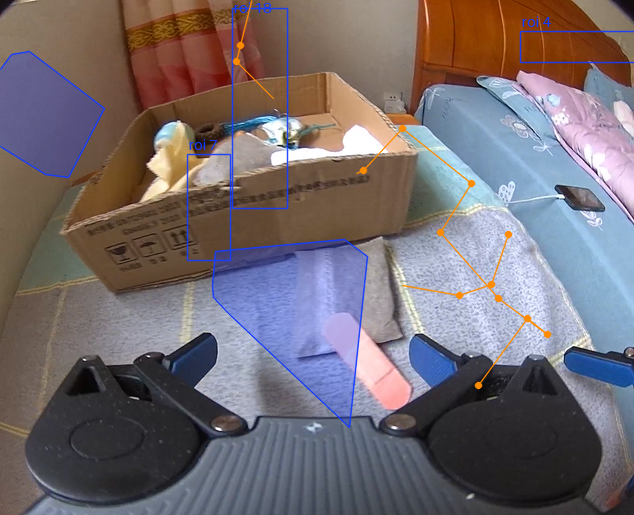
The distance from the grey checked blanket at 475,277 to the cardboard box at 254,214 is 16.5 centimetres.
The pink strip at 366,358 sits 16.2 centimetres from the camera.
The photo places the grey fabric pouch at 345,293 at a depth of 18.3 centimetres.
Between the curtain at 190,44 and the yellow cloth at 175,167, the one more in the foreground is the yellow cloth.
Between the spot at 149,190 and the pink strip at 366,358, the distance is 23.5 centimetres.
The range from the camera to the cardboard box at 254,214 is 18.0 centimetres.
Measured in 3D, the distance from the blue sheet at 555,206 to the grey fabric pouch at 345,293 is 56.3 centimetres.
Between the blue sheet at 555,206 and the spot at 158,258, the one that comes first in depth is the spot at 158,258.
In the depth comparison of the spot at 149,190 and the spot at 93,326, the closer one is the spot at 93,326.
